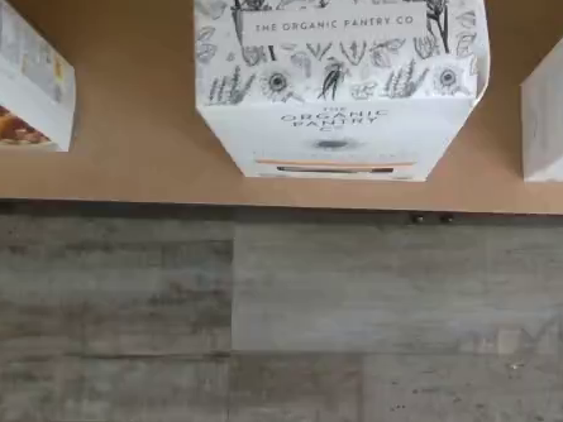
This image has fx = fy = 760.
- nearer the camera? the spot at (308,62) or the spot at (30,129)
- the spot at (308,62)
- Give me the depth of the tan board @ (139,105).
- 51.7 centimeters
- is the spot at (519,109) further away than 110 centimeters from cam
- no
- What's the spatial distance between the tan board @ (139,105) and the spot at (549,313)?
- 32.6 centimeters
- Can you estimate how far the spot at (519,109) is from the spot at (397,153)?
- 13.2 centimeters
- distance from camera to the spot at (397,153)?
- 41.3 centimeters
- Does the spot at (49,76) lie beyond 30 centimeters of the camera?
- yes
